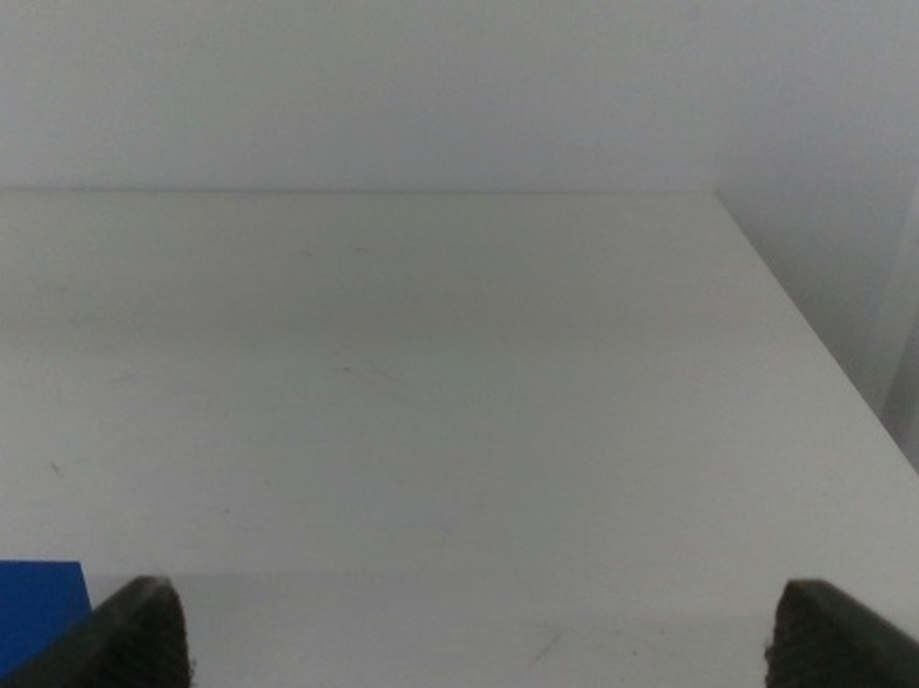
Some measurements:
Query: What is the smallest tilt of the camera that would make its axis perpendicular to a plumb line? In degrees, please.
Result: 30°
